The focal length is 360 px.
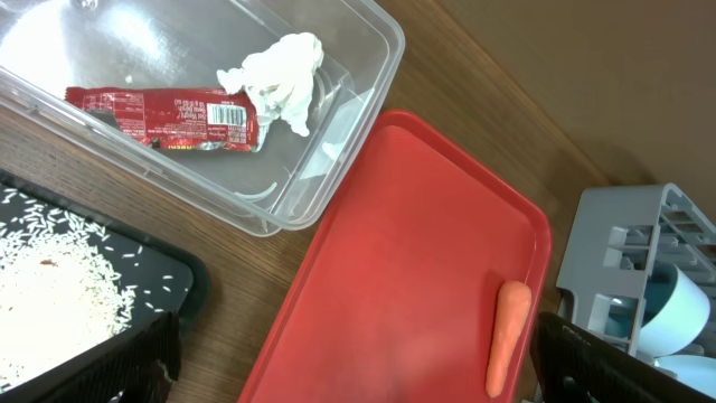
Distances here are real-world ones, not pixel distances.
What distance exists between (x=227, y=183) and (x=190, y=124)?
56 mm

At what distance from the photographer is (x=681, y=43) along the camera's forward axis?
0.36 meters

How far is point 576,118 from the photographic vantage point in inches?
19.60

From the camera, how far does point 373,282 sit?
0.37 meters

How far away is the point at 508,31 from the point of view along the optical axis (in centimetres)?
43.6

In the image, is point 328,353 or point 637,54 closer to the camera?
point 328,353

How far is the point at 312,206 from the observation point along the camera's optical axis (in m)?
0.24

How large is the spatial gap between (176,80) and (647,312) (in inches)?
21.41

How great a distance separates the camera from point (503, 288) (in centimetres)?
42.4

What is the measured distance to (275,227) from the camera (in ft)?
1.08

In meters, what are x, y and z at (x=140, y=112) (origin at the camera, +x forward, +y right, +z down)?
(0.264, -0.160, -0.066)

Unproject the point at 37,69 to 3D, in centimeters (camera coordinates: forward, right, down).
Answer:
(26.4, -23.5, -9.7)

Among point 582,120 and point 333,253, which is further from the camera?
point 582,120

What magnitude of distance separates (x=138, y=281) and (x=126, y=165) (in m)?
0.09

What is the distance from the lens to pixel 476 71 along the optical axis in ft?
1.52

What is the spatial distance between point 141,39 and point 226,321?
0.24 metres

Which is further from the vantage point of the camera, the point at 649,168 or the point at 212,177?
the point at 649,168
